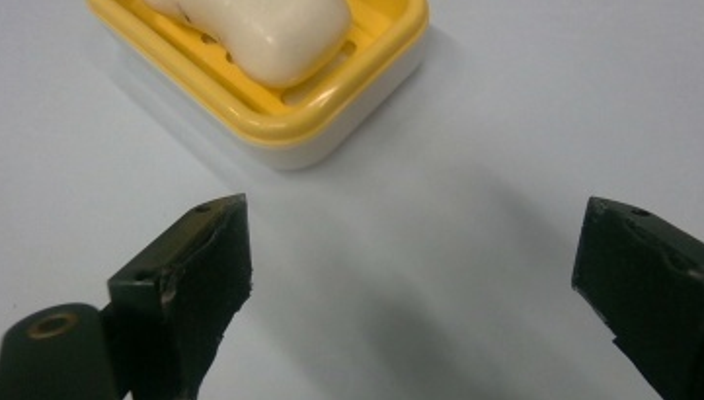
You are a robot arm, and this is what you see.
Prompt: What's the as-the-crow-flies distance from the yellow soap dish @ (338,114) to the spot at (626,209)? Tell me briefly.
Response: Around 97 mm, point to point.

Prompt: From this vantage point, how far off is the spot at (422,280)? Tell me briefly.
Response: Around 156 mm.

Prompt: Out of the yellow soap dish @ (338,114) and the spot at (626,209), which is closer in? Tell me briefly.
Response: The spot at (626,209), I think.

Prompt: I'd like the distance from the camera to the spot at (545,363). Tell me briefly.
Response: Roughly 142 mm.

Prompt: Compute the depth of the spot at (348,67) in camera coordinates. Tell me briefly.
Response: The spot at (348,67) sits about 149 mm away.

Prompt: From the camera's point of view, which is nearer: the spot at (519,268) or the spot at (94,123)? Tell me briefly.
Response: Should be the spot at (519,268).

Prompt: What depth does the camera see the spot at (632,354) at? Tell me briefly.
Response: I'd estimate 77 mm.

